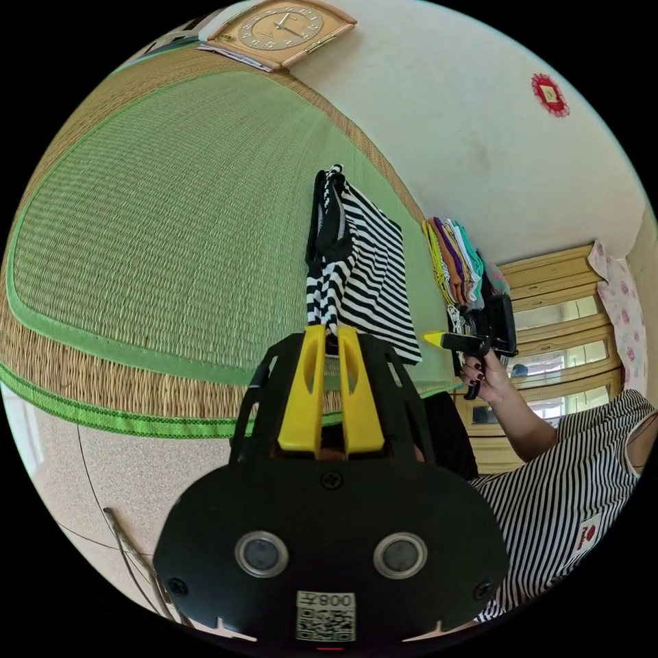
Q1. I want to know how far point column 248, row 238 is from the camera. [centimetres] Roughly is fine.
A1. 19

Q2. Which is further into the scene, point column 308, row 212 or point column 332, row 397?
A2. point column 308, row 212

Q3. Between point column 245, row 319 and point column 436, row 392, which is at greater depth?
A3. point column 436, row 392

